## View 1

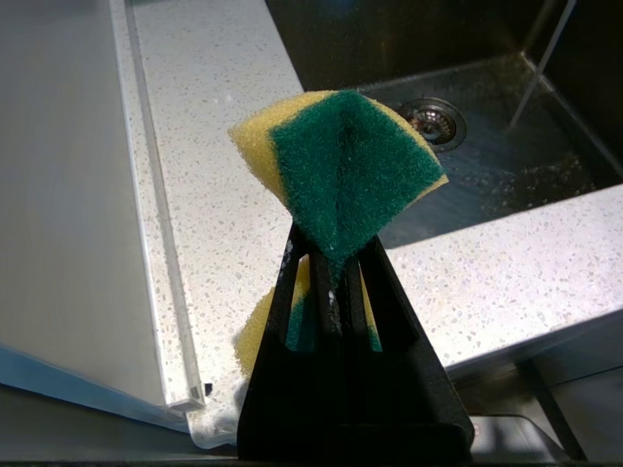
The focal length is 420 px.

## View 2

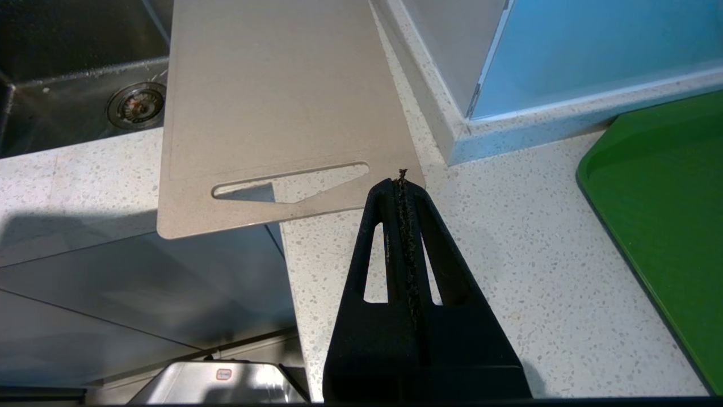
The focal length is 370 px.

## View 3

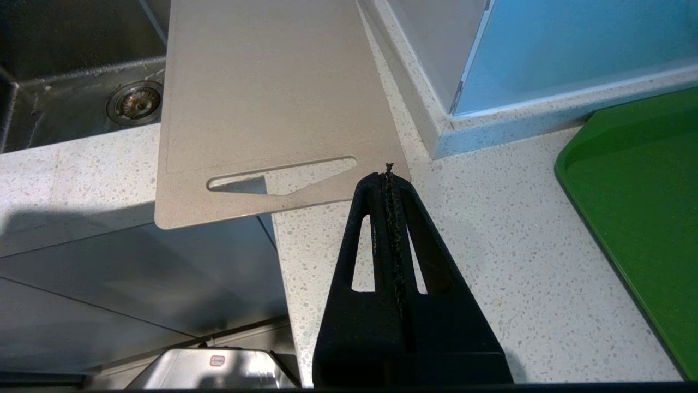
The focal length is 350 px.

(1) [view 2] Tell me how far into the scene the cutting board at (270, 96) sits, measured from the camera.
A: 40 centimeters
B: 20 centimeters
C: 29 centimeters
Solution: A
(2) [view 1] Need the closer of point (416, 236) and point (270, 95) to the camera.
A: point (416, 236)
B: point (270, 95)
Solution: B
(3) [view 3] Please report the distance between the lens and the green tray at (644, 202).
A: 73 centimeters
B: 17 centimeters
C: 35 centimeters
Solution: C
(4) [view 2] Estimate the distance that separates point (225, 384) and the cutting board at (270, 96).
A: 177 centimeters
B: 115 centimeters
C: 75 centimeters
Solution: C
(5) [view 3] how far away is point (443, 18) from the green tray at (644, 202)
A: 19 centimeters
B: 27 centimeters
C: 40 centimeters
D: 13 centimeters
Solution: B
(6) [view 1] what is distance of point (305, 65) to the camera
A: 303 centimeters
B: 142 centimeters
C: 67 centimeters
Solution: C
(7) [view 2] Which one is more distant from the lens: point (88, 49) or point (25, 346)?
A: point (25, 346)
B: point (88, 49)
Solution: B
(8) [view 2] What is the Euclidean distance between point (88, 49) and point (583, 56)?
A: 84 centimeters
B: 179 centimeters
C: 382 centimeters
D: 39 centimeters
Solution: A
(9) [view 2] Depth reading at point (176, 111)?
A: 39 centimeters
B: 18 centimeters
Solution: A
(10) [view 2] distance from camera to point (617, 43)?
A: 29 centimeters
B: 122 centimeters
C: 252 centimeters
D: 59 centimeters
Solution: A
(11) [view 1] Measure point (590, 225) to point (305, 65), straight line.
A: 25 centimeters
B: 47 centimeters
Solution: B
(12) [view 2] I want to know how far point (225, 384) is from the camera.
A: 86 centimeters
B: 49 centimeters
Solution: A
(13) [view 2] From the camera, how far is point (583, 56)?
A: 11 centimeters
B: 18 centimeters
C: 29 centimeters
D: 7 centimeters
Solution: C
